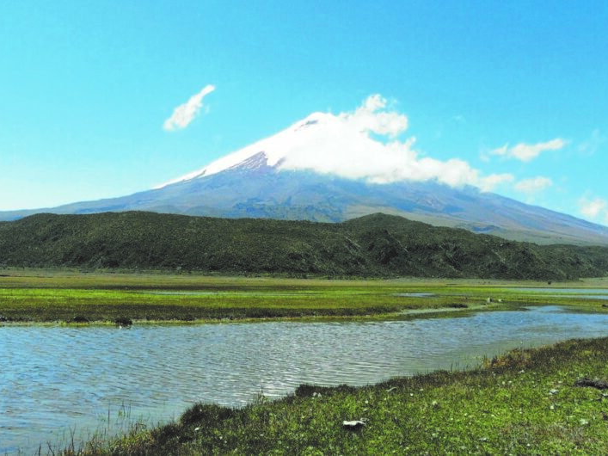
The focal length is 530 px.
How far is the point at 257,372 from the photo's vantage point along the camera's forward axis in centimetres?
2872

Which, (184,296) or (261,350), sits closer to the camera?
(261,350)

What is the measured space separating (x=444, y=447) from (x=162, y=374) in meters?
17.2

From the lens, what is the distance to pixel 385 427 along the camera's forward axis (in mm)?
16606

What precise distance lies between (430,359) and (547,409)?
15526mm

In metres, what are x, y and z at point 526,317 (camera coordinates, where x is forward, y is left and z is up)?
(66.89, -28.69, -11.51)

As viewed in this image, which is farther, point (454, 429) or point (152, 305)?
point (152, 305)

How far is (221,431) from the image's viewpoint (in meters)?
16.6

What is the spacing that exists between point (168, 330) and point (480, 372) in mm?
27717

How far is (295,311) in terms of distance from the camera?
6131 centimetres

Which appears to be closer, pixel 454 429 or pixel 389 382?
pixel 454 429

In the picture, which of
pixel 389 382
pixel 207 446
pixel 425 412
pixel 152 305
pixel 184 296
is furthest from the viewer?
pixel 184 296

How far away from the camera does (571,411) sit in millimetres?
18026

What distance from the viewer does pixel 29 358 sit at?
31.1 meters

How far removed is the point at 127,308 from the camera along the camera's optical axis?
57.9 metres

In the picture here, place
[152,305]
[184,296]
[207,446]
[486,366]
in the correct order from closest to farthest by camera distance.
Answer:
[207,446] → [486,366] → [152,305] → [184,296]

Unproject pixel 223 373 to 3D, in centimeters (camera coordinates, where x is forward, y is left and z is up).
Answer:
(2817, 429, -778)

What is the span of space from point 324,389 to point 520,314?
2183 inches

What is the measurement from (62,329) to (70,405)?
26.3 meters

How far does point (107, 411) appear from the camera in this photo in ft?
67.0

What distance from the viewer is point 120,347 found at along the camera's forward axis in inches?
1410

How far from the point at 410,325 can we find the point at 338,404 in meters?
35.3

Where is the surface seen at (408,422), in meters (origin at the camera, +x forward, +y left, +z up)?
(17.08, -3.40, -6.34)
